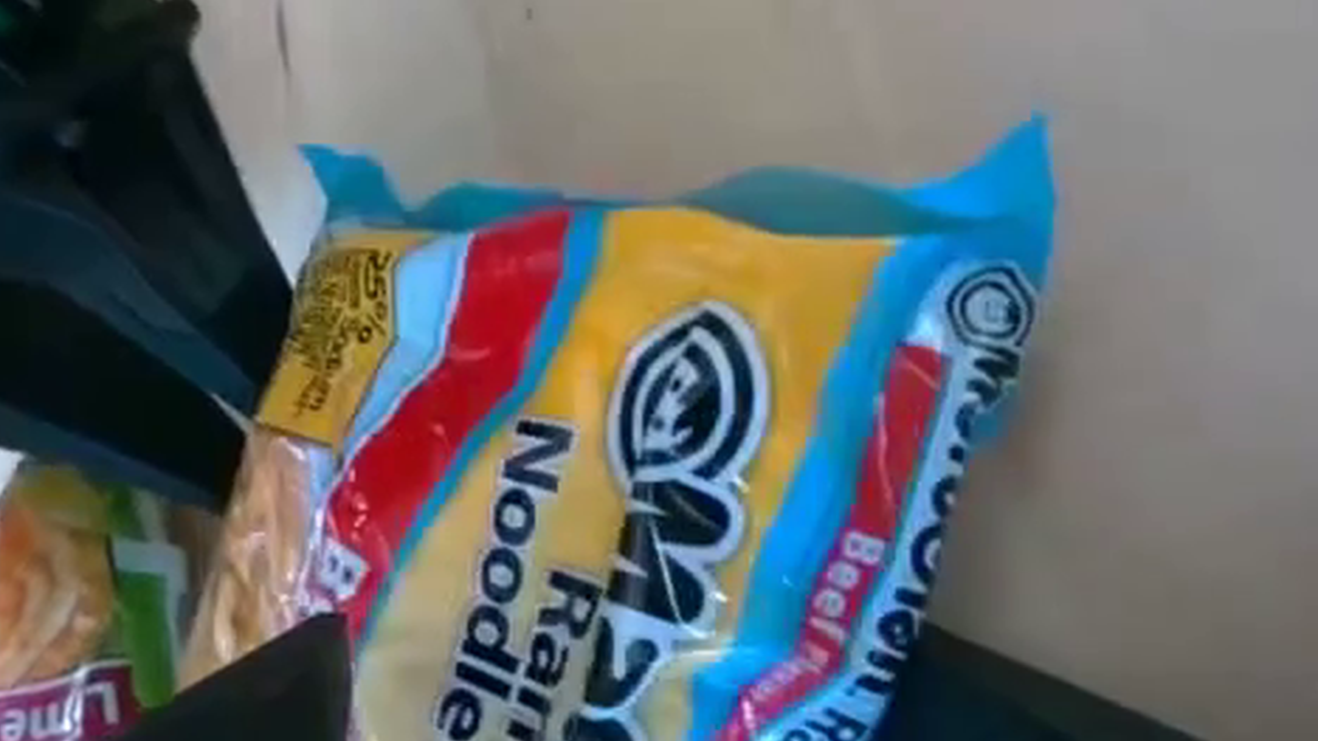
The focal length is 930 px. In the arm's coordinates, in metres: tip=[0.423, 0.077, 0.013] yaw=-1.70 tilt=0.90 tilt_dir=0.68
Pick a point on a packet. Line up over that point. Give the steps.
Packet: pixel (649, 553)
Going straight down, the gripper lands at: (624, 649)
Error right in the image ≈ 0.013 m
Error up in the image ≈ 0.009 m
Image right, in the arm's axes = (cos(yaw), sin(yaw)) = (cos(-1.70), sin(-1.70)) = (-0.129, -0.992)
Image up, in the arm's axes = (-sin(yaw), cos(yaw)) = (0.992, -0.129)
Move = error right × image right + error up × image up = 0.013 × (-0.129, -0.992) + 0.009 × (0.992, -0.129) = (0.007, -0.014) m
New position = tip + move = (0.423, 0.077) + (0.007, -0.014) = (0.430, 0.063) m
Length of the move = √(0.007² + (-0.014)²) = 0.016 m
Already lined up (within 0.02 m)? 0.016 < 0.02, so yes
